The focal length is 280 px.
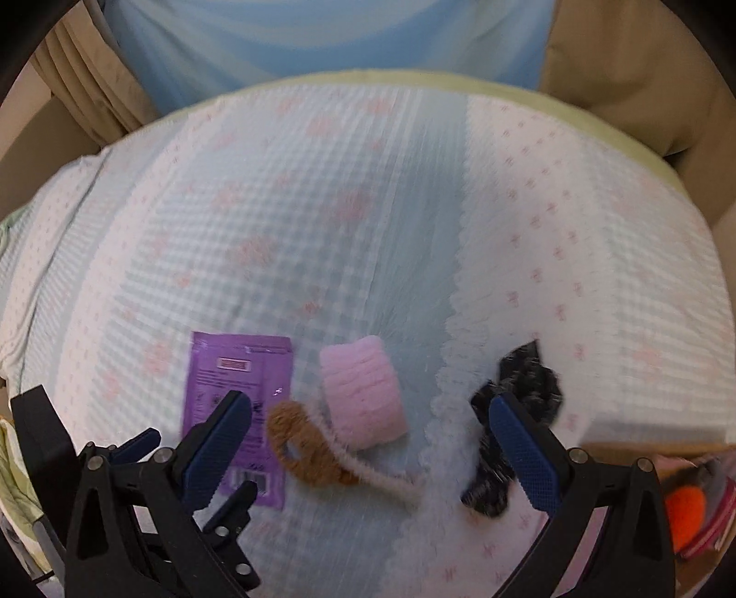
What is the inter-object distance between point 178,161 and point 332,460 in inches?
18.75

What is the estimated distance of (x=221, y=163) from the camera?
1.005ft

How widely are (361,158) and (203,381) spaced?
0.27 meters

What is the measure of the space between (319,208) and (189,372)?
7.68 inches

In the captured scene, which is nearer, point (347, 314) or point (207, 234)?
point (347, 314)

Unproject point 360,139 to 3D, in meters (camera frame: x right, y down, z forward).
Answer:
(-0.008, -0.200, 0.283)

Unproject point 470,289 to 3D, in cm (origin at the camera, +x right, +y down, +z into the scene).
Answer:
(8.0, -1.8, 21.0)

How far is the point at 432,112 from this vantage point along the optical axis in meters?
0.29

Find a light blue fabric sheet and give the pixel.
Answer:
[322,37]

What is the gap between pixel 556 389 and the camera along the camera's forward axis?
155 millimetres

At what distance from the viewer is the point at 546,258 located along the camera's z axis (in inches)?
8.24

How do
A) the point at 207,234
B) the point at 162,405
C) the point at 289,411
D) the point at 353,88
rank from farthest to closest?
the point at 353,88
the point at 207,234
the point at 162,405
the point at 289,411

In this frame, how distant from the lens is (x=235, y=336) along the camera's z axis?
220 millimetres

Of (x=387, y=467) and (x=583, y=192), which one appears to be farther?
(x=583, y=192)

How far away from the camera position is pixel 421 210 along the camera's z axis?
9.40 inches

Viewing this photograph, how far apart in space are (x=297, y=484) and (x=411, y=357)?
0.13m

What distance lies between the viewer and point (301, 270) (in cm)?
23.3

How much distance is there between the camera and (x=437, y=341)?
20.1 centimetres
